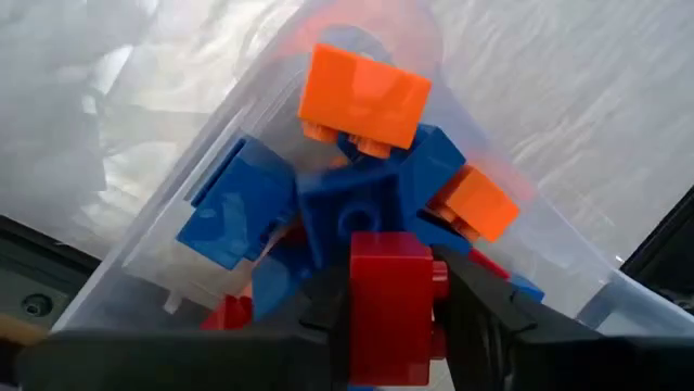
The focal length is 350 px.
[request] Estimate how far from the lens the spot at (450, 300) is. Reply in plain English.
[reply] 8.2 cm, roughly.
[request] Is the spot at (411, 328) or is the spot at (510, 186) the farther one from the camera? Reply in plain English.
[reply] The spot at (510, 186) is the farther one.
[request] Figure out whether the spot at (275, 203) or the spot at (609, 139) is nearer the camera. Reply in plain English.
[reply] Going with the spot at (275, 203).
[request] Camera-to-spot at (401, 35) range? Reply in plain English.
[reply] It's roughly 15.5 cm from the lens.
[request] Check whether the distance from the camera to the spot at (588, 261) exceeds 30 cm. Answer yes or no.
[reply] No.
